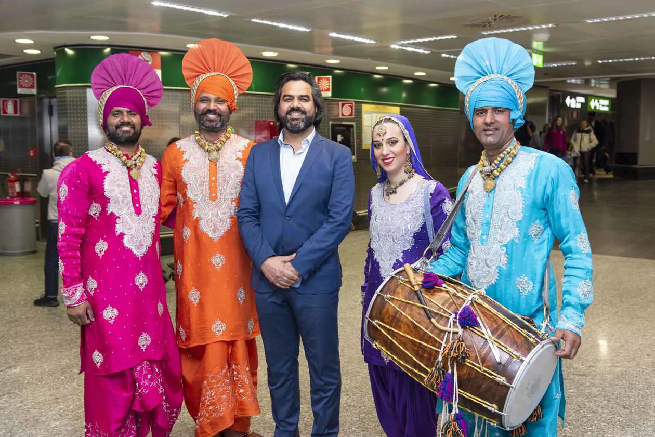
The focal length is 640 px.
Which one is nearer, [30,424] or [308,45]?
[30,424]

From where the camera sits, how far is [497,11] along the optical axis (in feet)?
26.6

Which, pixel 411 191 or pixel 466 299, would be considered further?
pixel 411 191

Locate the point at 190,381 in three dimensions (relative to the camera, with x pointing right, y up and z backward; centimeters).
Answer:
(-75, -90, -354)

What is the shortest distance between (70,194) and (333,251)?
1.30 metres

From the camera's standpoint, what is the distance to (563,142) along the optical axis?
799 inches

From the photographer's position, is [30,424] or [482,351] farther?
[30,424]

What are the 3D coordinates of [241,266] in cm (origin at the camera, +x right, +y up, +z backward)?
(-47, -26, -351)

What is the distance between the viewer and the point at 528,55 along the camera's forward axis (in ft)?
8.32

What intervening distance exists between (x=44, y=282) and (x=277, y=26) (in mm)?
4464

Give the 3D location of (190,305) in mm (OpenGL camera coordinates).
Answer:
(-737, -467, -3459)

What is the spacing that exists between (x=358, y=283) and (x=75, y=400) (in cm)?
406

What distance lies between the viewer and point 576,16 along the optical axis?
338 inches

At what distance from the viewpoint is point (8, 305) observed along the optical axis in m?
6.93

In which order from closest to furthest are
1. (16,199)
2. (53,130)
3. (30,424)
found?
(30,424), (16,199), (53,130)

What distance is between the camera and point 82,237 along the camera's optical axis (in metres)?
3.19

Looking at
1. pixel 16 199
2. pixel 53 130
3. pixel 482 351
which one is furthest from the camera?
pixel 53 130

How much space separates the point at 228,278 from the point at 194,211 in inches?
15.9

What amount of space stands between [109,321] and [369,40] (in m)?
7.91

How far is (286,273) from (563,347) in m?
1.34

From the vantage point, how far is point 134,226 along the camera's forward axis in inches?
127

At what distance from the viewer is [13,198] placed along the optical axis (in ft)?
33.2

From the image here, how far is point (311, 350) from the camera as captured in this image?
128 inches
